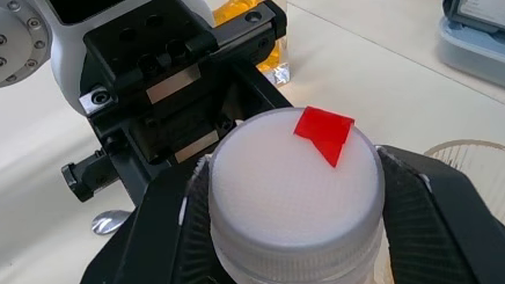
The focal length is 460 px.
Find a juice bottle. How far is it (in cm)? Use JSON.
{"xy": [297, 230], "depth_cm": 8.3}
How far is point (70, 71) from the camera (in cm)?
15.0
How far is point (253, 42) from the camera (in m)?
0.154
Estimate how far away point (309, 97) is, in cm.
40.7
